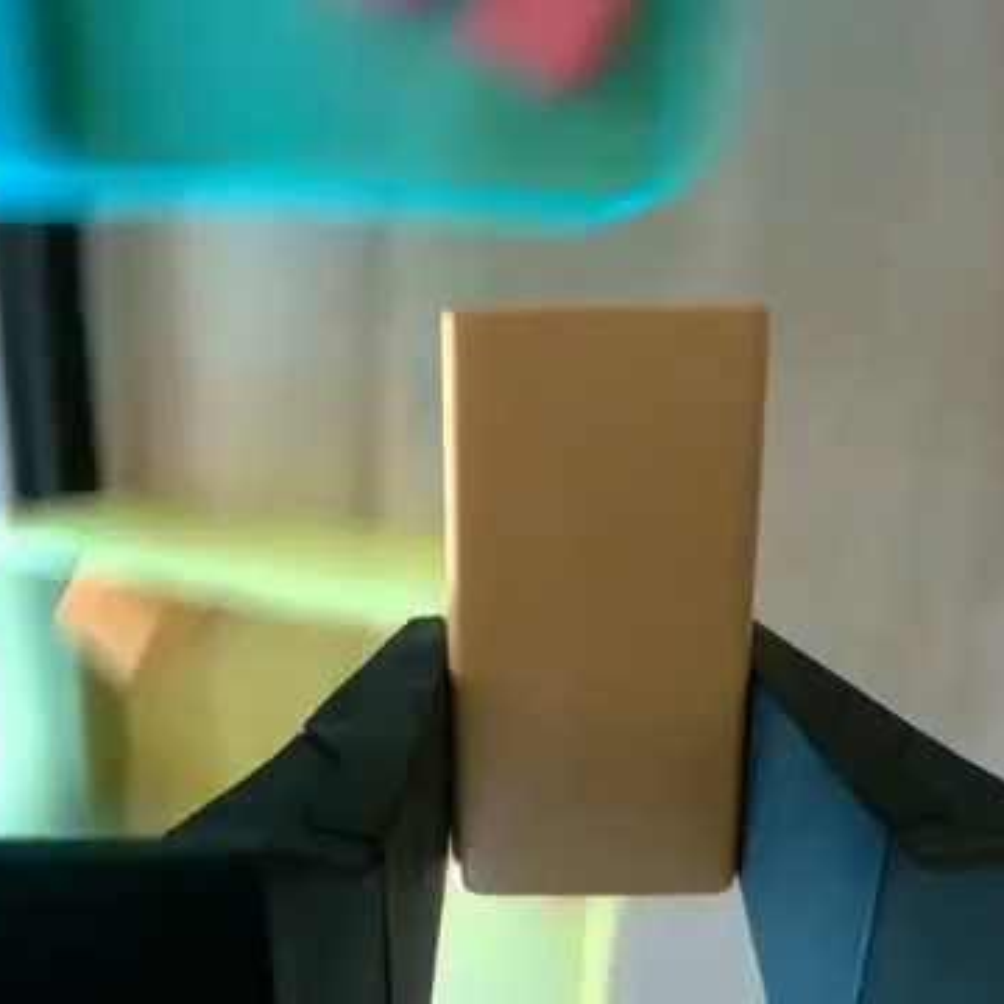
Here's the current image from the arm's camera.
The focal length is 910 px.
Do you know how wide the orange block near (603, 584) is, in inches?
Approx. 1.1 in.

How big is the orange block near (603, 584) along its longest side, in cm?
Approx. 5.7 cm.

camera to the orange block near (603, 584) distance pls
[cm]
Approx. 8.4 cm.

